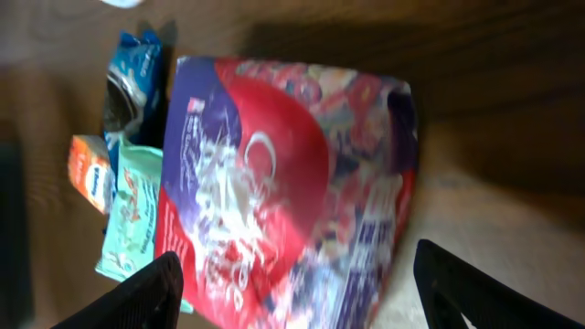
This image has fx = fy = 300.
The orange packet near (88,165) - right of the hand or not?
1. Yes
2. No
2. No
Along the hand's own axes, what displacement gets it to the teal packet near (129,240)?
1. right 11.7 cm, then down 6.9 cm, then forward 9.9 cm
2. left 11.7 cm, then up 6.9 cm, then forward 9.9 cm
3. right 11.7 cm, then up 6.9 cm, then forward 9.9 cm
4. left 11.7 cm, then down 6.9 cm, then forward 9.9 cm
4. left 11.7 cm, then down 6.9 cm, then forward 9.9 cm
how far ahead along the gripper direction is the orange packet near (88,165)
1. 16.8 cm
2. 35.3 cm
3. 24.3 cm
1. 16.8 cm
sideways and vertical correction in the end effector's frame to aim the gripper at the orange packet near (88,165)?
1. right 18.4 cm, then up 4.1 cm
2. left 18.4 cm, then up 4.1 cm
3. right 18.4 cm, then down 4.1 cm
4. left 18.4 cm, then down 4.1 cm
4. left 18.4 cm, then down 4.1 cm
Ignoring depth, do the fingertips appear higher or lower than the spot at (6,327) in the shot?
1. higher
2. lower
1. higher
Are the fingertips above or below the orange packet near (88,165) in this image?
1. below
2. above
1. below
